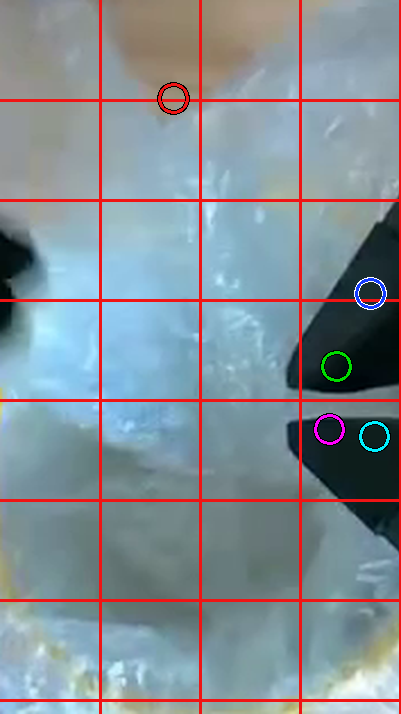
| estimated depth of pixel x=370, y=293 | 3.1 inches |
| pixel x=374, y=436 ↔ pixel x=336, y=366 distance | 0.6 inches |
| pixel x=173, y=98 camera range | 11.0 inches |
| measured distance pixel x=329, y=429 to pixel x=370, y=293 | 0.7 inches |
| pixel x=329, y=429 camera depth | 3.5 inches |
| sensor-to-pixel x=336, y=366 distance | 3.5 inches |
